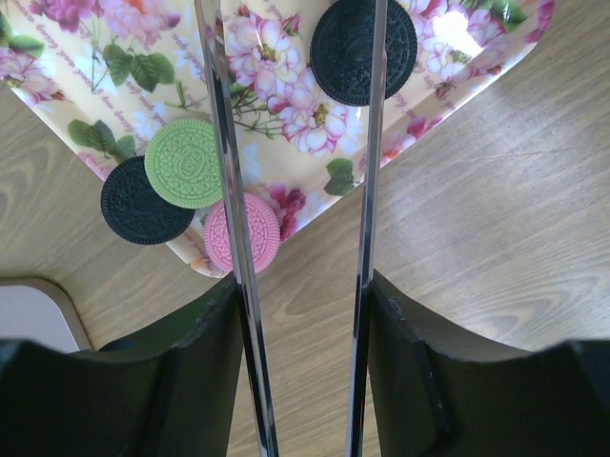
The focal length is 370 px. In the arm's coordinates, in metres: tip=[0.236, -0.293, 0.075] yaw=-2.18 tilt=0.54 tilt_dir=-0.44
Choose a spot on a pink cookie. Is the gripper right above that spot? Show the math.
Pink cookie: pixel (263, 226)
Where the gripper would land: (316, 222)
Error right in the image ≈ -0.026 m
Error up in the image ≈ 0.004 m
Image right, in the arm's axes = (cos(yaw), sin(yaw)) = (cos(-2.18), sin(-2.18)) = (-0.572, -0.820)
Image up, in the arm's axes = (-sin(yaw), cos(yaw)) = (0.820, -0.572)
Move = error right · image right + error up · image up = -0.026 · (-0.572, -0.820) + 0.004 · (0.820, -0.572) = (0.018, 0.019) m
New position = tip + move = (0.236, -0.293) + (0.018, 0.019) = (0.254, -0.274) m
Distance to move = √(0.018² + 0.019²) = 0.026 m
Lined up (within 0.02 m)? 0.026 ≥ 0.02, so no
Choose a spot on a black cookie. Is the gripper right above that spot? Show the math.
Black cookie: pixel (134, 211)
Where the gripper would land: (316, 222)
Error right in the image ≈ -0.090 m
Error up in the image ≈ 0.013 m
Image right, in the arm's axes = (cos(yaw), sin(yaw)) = (cos(-2.18), sin(-2.18)) = (-0.572, -0.820)
Image up, in the arm's axes = (-sin(yaw), cos(yaw)) = (0.820, -0.572)
Move = error right · image right + error up · image up = -0.090 · (-0.572, -0.820) + 0.013 · (0.820, -0.572) = (0.062, 0.066) m
New position = tip + move = (0.236, -0.293) + (0.062, 0.066) = (0.298, -0.227) m
Distance to move = √(0.062² + 0.066²) = 0.091 m
Lined up (within 0.02 m)? 0.091 ≥ 0.02, so no
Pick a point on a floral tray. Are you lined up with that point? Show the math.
Floral tray: pixel (107, 70)
Where the gripper would land: (316, 222)
Error right in the image ≈ -0.106 m
Error up in the image ≈ 0.081 m
Image right, in the arm's axes = (cos(yaw), sin(yaw)) = (cos(-2.18), sin(-2.18)) = (-0.572, -0.820)
Image up, in the arm's axes = (-sin(yaw), cos(yaw)) = (0.820, -0.572)
Move = error right · image right + error up · image up = -0.106 · (-0.572, -0.820) + 0.081 · (0.820, -0.572) = (0.127, 0.041) m
New position = tip + move = (0.236, -0.293) + (0.127, 0.041) = (0.363, -0.252) m
Distance to move = √(0.127² + 0.041²) = 0.133 m
Lined up (within 0.02 m)? 0.133 ≥ 0.02, so no
